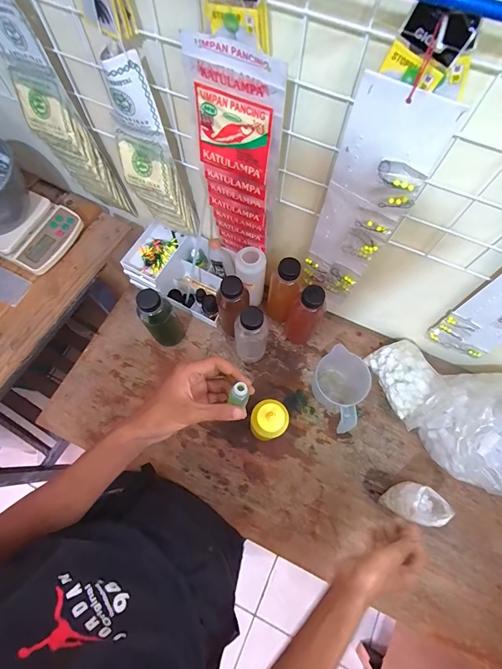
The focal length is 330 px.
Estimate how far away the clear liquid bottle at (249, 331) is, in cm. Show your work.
Edges: (249, 306), (249, 364)
Actual size ≈ 11.4 cm
Size in pixels = 364 - 306 = 58 px
Depth = focal length · actual size / size in pixels = 330 · 11.4 / 58 = 64.9 cm
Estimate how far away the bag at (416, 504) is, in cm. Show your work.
Edges: (390, 487), (449, 522)
Actual size ≈ 12.1 cm
Size in pixels = √((449 - 390)² + (522 - 487)²) = 69 px
Depth = focal length · actual size / size in pixels = 330 · 12.1 / 69 = 57.9 cm
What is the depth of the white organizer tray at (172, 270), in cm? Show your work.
Edges: (151, 222), (214, 325)
Actual size ≈ 27.3 cm
Size in pixels = √((214 - 151)² + (325 - 222)²) = 121 px
Depth = focal length · actual size / size in pixels = 330 · 27.3 / 121 = 74.5 cm
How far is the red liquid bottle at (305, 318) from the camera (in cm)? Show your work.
Edges: (321, 286), (290, 341)
Actual size ≈ 12.7 cm
Size in pixels = √((321 - 290)² + (341 - 286)²) = 63 px
Depth = focal length · actual size / size in pixels = 330 · 12.7 / 63 = 66.5 cm
